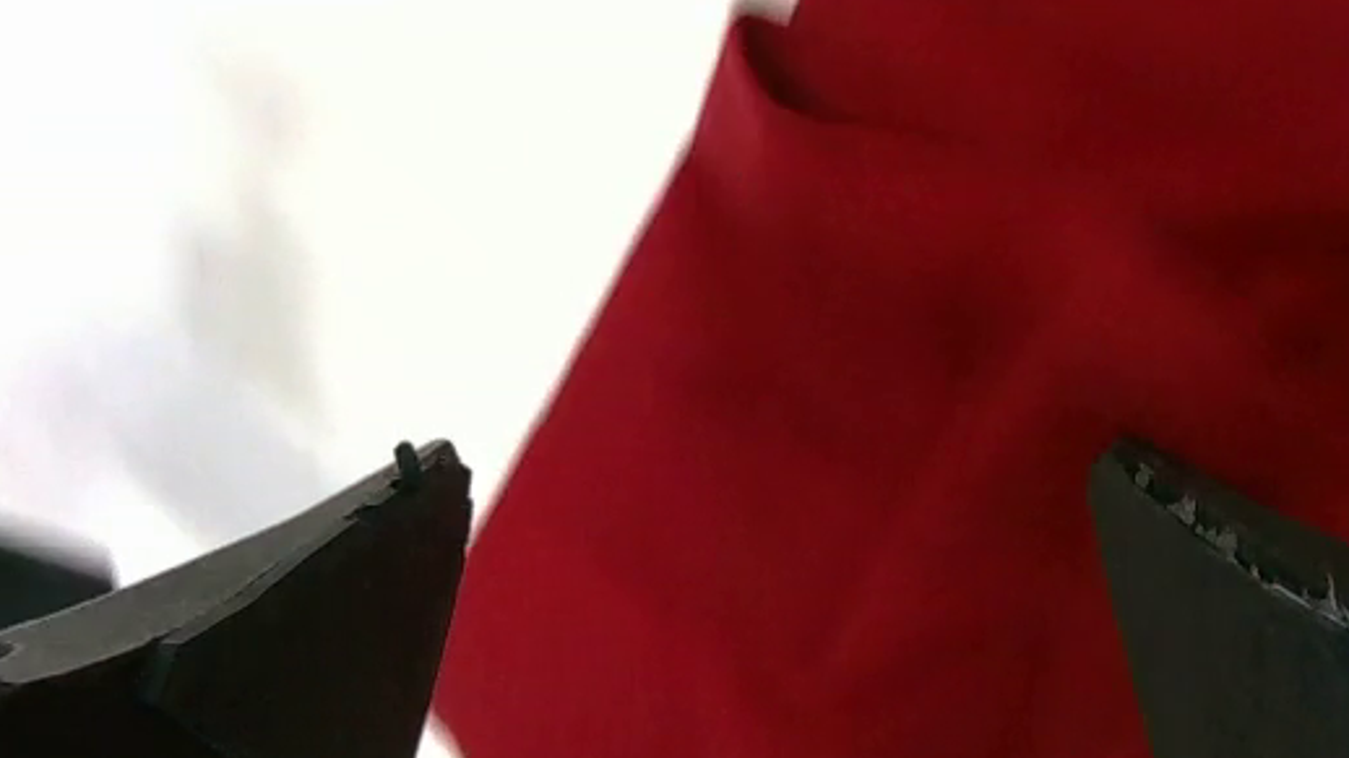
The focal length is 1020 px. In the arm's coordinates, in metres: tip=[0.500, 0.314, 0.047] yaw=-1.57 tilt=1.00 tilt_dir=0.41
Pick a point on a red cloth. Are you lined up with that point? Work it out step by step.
Red cloth: at (1175, 115)
Spot straight below the gripper: (901, 442)
Gap right in the image ~ 0.050 m
Gap up in the image ~ 0.054 m
Image right, in the arm's axes = (cos(yaw), sin(yaw)) = (cos(-1.57), sin(-1.57)) = (0.001, -1.000)
Image up, in the arm's axes = (-sin(yaw), cos(yaw)) = (1.000, 0.001)
Move = gap right * image right + gap up * image up = 0.050 * (0.001, -1.000) + 0.054 * (1.000, 0.001) = (0.054, -0.050) m
Goal = tip + move = (0.500, 0.314) + (0.054, -0.050) = (0.554, 0.264) m
Distance to move = sqrt(0.054**2 + (-0.050)**2) = 0.074 m
Lined up (within 0.02 m)? 0.074 >= 0.02, so no
